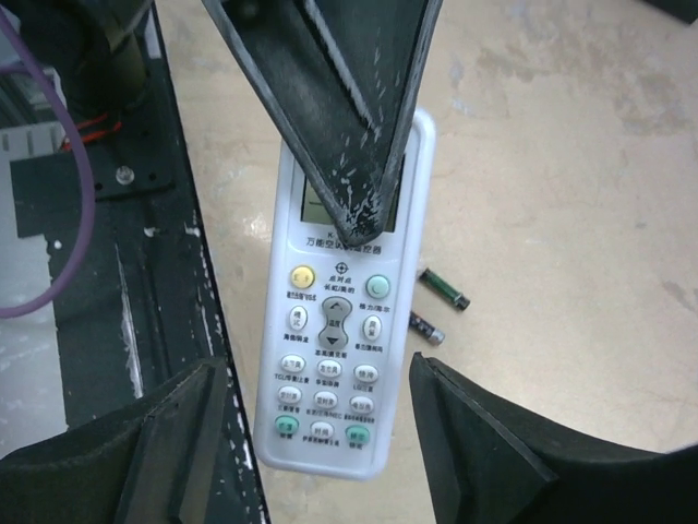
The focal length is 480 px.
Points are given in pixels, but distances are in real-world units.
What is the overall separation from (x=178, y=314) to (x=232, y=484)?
122 millimetres

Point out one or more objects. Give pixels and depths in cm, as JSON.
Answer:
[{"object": "remote control", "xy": [333, 328], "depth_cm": 15.6}]

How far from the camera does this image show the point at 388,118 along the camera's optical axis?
0.14 meters

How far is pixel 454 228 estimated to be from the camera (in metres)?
0.40

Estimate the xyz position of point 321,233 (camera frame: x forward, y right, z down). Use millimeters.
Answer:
(153, -9, -9)

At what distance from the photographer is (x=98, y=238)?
339 mm

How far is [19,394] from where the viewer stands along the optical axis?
296mm

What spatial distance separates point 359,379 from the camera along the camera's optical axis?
15.8cm

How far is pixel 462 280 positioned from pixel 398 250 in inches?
9.62

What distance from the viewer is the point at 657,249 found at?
1.400 ft

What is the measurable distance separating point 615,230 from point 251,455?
35.7cm

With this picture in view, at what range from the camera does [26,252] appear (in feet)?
1.07

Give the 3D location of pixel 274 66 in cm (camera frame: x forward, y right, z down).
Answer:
(13.2, -2.1, -5.5)

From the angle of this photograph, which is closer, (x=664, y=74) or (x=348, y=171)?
(x=348, y=171)

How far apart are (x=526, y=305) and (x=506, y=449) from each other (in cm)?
33.9

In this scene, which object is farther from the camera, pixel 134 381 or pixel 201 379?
pixel 134 381

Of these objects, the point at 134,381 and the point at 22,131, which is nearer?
the point at 134,381

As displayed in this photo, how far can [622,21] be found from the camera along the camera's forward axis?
20.41 inches
